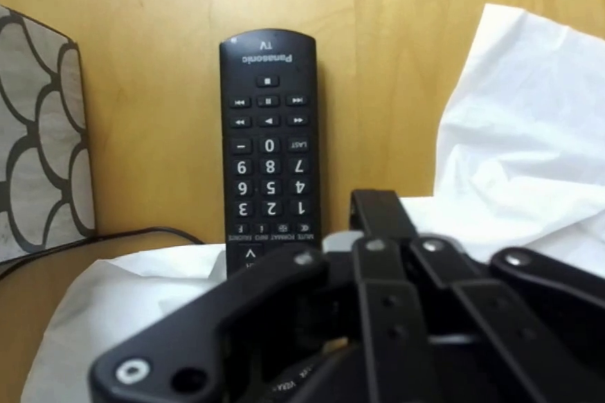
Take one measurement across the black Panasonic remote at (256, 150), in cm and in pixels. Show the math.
Actual size ~ 4.9 cm
Edge pixels: (223, 152), (317, 149)
Apparent size = sqrt((317 - 223)**2 + (152 - 149)**2) = 94 px
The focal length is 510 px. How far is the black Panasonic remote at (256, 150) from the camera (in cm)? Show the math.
Distance = focal length * actual size / apparent size = 510 * 4.9 / 94 = 26.6 cm
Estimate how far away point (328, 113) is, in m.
0.28
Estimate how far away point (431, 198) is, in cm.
27.0
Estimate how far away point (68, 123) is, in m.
0.27
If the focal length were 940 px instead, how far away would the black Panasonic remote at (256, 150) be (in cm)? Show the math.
Distance = focal length * actual size / apparent size = 940 * 4.9 / 94 = 49.0 cm
